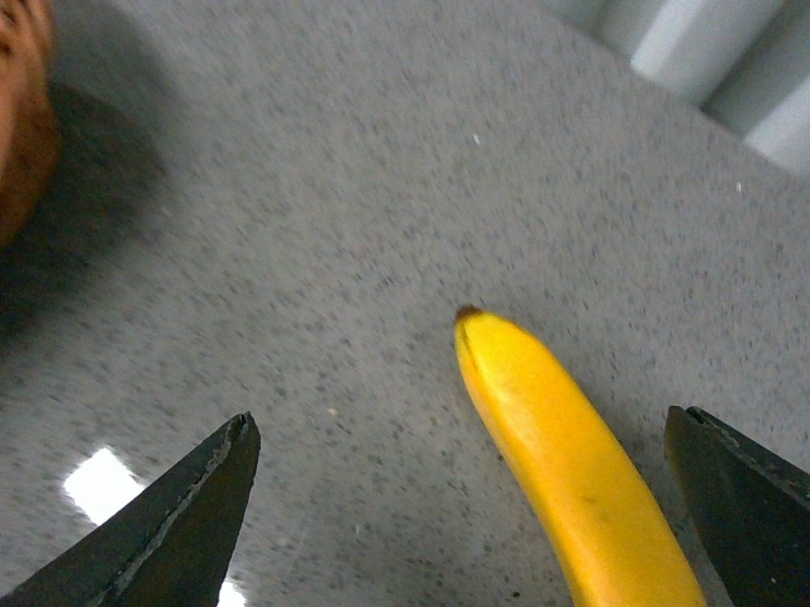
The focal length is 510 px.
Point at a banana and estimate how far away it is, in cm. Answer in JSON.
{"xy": [616, 549], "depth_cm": 14.3}
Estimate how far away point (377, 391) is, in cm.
19.4
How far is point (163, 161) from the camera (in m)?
0.23
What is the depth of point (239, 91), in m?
0.25
